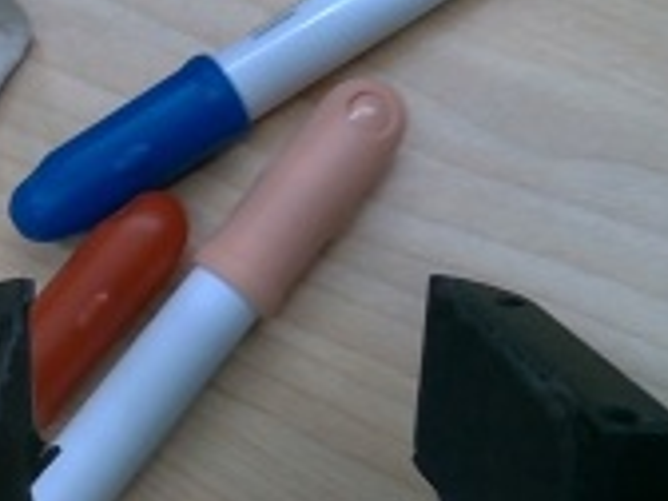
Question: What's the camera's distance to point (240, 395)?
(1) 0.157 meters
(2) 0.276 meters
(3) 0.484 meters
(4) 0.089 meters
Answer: 1

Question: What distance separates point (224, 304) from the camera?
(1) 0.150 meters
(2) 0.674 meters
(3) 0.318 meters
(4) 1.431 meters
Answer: 1

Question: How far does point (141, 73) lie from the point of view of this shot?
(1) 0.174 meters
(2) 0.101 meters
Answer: 1

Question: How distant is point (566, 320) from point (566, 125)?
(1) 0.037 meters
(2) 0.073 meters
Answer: 1

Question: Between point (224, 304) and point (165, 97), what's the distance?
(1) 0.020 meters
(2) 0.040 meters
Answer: 2

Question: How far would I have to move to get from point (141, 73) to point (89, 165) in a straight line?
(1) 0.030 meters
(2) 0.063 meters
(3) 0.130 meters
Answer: 1

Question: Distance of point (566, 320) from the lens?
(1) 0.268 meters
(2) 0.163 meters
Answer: 2

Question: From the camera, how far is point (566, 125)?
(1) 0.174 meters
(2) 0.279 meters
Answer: 1

